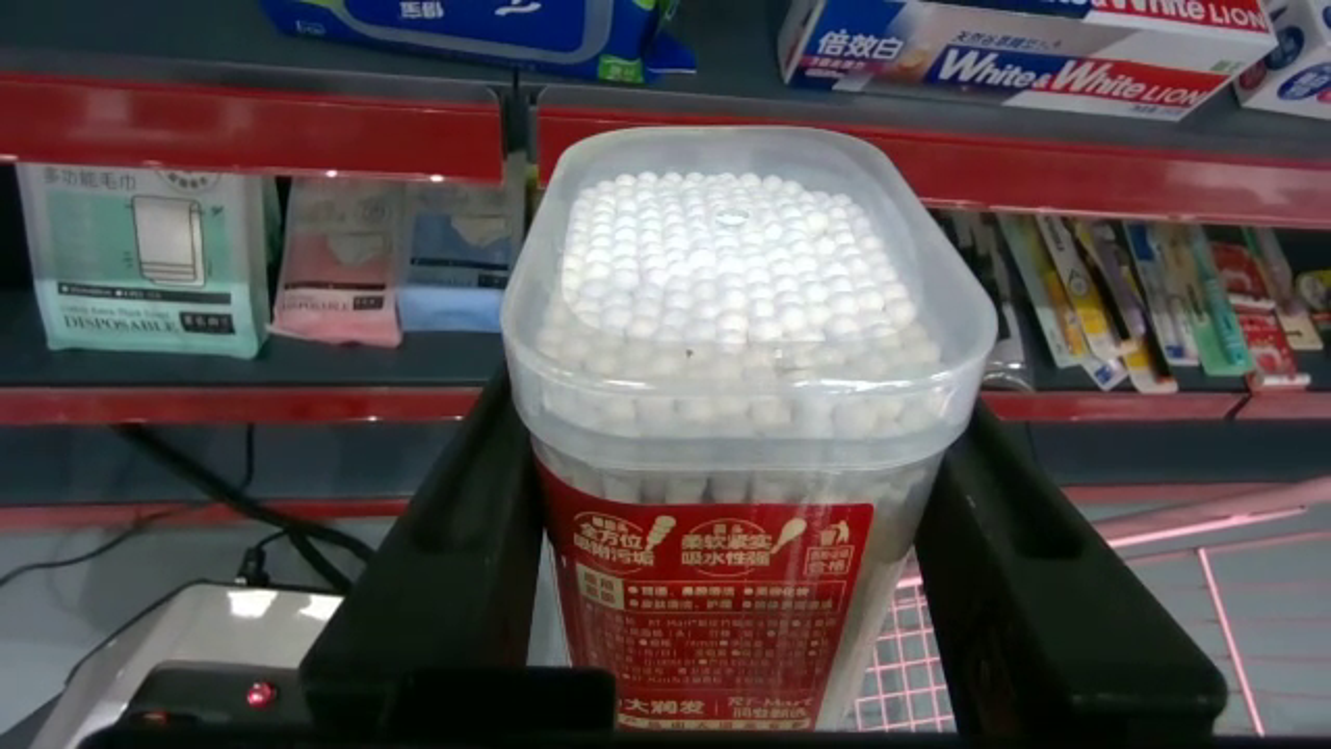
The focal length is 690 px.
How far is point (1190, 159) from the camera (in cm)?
37.1
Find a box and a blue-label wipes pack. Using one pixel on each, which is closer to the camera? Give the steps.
Box: at (1134, 61), depth ~ 32.8 cm
Blue-label wipes pack: at (597, 40), depth ~ 29.4 cm
Depths: 29.4 < 32.8
Answer: blue-label wipes pack
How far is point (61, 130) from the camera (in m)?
0.296
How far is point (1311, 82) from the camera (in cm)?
37.3
